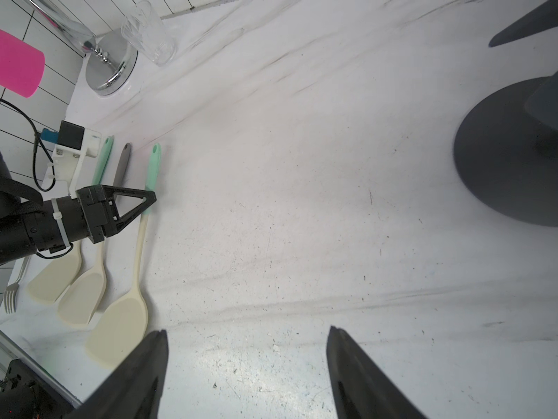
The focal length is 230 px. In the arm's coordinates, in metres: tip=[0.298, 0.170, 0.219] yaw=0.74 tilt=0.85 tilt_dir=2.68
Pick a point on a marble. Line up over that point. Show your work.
Marble: at (318, 221)
Where the gripper would land: (312, 308)
Offset right in the picture ≈ 0.015 m
Offset up in the picture ≈ 0.096 m
Picture right, in the arm's axes = (cos(yaw), sin(yaw)) = (cos(0.74), sin(0.74)) = (0.738, 0.674)
Picture up, in the arm's axes = (-sin(yaw), cos(yaw)) = (-0.674, 0.738)
Move = offset right × picture right + offset up × picture up = 0.015 × (0.738, 0.674) + 0.096 × (-0.674, 0.738) = (-0.054, 0.081) m
Target = tip + move = (0.298, 0.170) + (-0.054, 0.081) = (0.244, 0.251) m
Length of the move = √((-0.054)² + 0.081²) = 0.097 m
Already lined up (within 0.02 m)? 0.097 ≥ 0.02, so no
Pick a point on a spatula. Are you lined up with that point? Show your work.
Spatula: at (118, 332)
Where the gripper would land: (312, 308)
Offset right in the picture ≈ -0.310 m
Offset up in the picture ≈ -0.043 m
Picture right, in the arm's axes = (cos(yaw), sin(yaw)) = (cos(0.74), sin(0.74)) = (0.738, 0.674)
Picture up, in the arm's axes = (-sin(yaw), cos(yaw)) = (-0.674, 0.738)
Move = offset right × picture right + offset up × picture up = -0.310 × (0.738, 0.674) + (-0.043) × (-0.674, 0.738) = (-0.200, -0.241) m
Target = tip + move = (0.298, 0.170) + (-0.200, -0.241) = (0.098, -0.071) m
Length of the move = √((-0.200)² + (-0.241)²) = 0.313 m
Lined up (within 0.02 m)? 0.313 ≥ 0.02, so no
